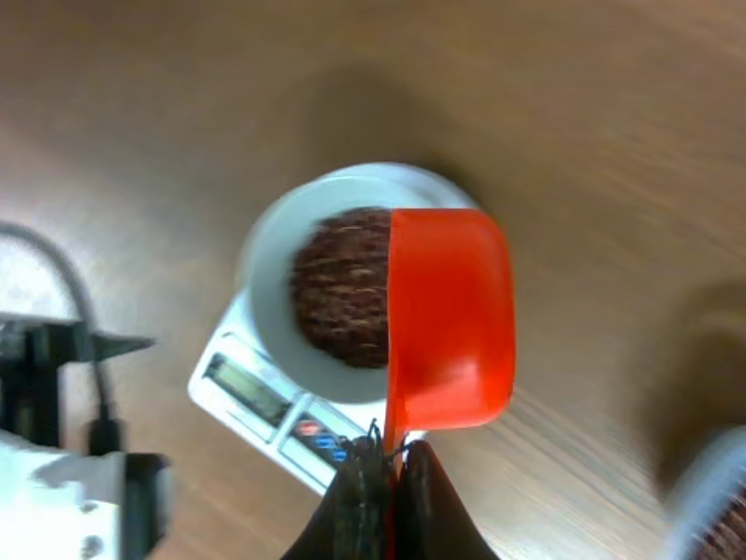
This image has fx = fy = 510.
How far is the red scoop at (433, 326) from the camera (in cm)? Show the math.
Physical size ≈ 2.5 cm
Edge pixels: (389, 326), (515, 326)
Size in pixels = 515 − 389 = 126 px
Depth = focal length × physical size ÷ size in pixels = 510 × 2.5 ÷ 126 = 10.1 cm
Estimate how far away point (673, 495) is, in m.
0.32
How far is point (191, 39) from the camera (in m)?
0.36
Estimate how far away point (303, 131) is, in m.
0.35
